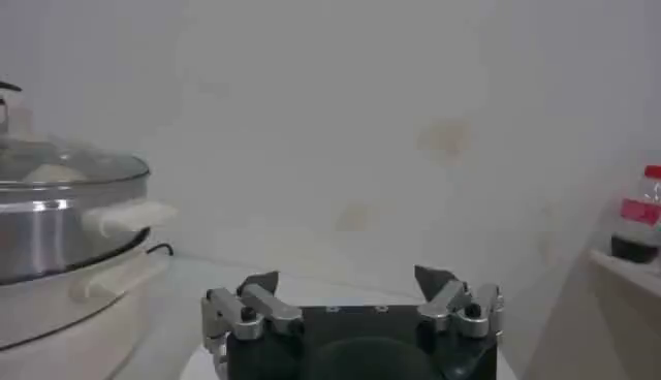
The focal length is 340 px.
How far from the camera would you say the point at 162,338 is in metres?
0.445

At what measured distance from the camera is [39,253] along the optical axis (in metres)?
0.267

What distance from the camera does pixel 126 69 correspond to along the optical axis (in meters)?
0.645

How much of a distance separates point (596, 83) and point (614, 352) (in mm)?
523

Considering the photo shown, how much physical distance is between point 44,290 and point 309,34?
0.527 meters

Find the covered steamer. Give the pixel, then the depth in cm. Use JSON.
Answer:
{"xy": [52, 238], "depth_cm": 27.2}

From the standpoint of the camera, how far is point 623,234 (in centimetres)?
57.4

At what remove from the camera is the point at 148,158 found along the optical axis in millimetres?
675

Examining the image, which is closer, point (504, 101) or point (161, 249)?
point (504, 101)

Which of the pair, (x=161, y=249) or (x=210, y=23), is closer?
(x=210, y=23)

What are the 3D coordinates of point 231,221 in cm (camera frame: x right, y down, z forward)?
(-20.5, 5.4, 68.2)

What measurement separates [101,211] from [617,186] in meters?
0.787

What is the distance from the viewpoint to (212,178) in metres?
0.669

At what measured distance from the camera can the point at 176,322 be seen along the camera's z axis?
481 millimetres

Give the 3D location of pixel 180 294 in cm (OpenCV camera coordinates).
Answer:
(-25.4, 16.6, 55.7)

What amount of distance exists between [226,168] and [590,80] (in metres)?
0.676

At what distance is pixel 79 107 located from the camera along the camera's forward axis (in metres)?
0.670
